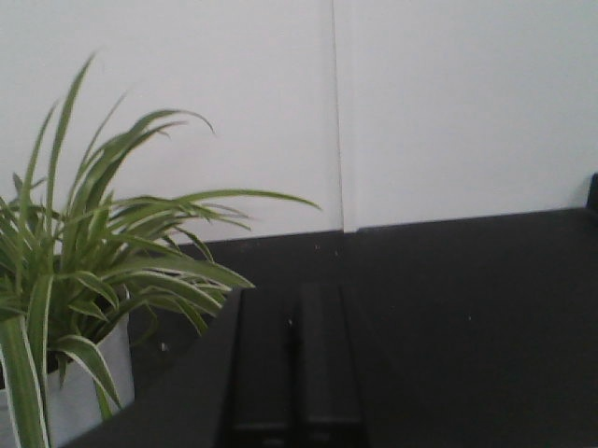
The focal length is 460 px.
Checking: how far is the spot at pixel column 485, row 368 from my camera right now? Answer in inches. 20.4 inches.
What is the distance between the camera and the spot at pixel column 233, row 333? Answer in inches. 3.7 inches.
The spot at pixel column 193, row 64: less than 20 inches from camera? Write 1 for yes and 0 for no. 0
If you stretched a string from the spot at pixel column 233, row 333 straight to the spot at pixel column 431, row 301, how long would it be? Answer in inches. 23.1 inches.
Are the camera and the spot at pixel column 530, row 18 less than 10 inches apart? Write 1 for yes and 0 for no. 0
What's the 3D distance the spot at pixel column 390, row 264 to the spot at pixel column 485, row 368? Answer in inches. 9.1 inches.
For the spot at pixel column 431, row 301 and the spot at pixel column 40, row 100, which is farther from the camera? The spot at pixel column 40, row 100.
Kindly provide the distance between the spot at pixel column 193, row 64 and the spot at pixel column 40, row 100. Answer in inches. 9.8 inches.
